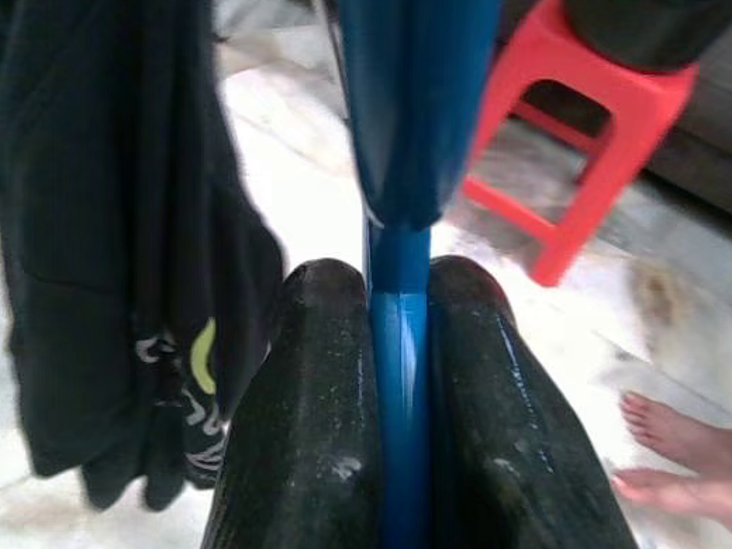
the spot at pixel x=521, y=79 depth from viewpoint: 92.9 cm
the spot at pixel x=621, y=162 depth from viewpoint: 95.1 cm
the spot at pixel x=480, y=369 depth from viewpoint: 6.8 cm
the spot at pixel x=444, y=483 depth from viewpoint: 6.5 cm
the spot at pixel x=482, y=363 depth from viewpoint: 6.8 cm
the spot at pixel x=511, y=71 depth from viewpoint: 92.4 cm
